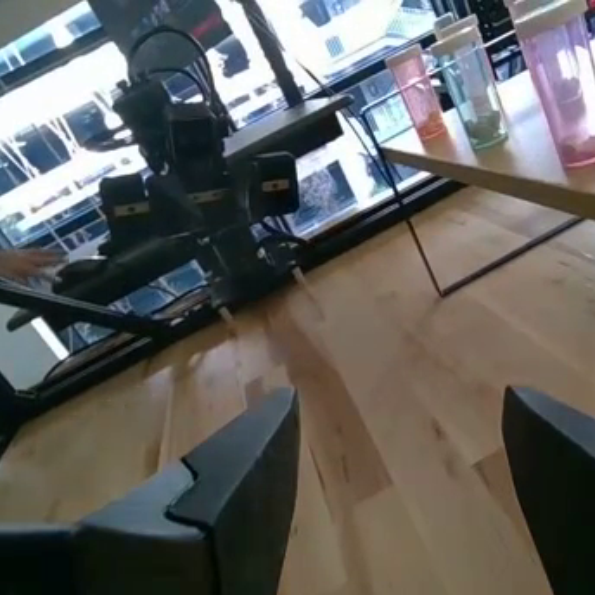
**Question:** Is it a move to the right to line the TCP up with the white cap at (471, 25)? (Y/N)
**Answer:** Y

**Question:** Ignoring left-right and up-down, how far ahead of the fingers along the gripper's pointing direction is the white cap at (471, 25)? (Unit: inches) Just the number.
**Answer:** 13.5

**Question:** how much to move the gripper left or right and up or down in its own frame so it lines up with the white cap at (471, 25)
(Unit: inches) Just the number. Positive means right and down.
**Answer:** [2.7, -4.2]

